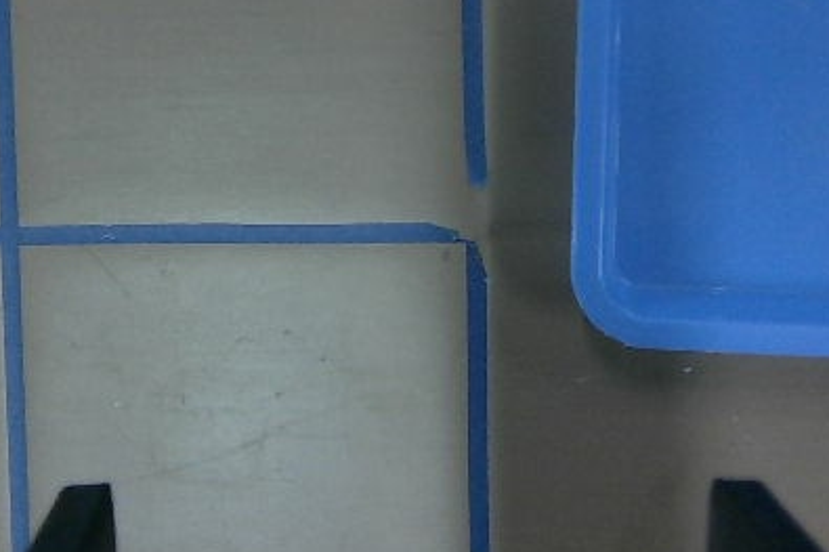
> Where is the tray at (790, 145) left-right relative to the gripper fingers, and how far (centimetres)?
Roughly 20.3 cm to the right.
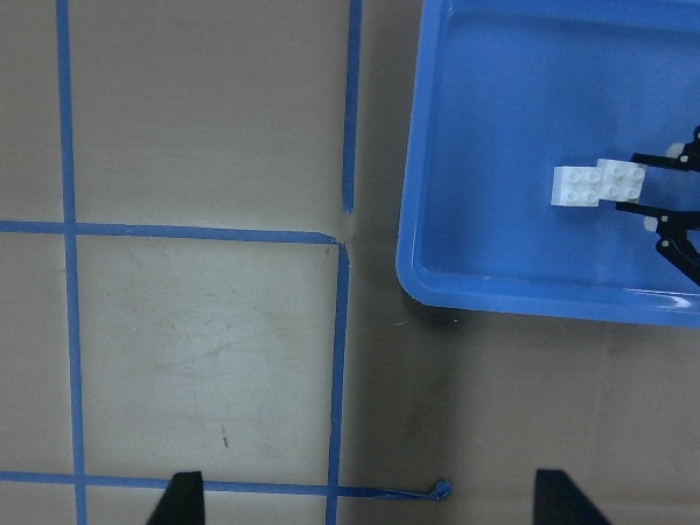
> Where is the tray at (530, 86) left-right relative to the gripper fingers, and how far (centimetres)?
Roughly 15.4 cm to the right.
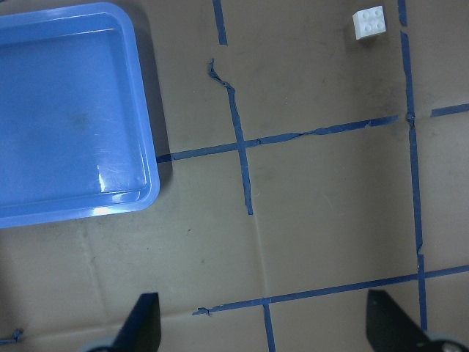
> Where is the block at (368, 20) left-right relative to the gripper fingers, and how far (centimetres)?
Roughly 15.4 cm to the right.
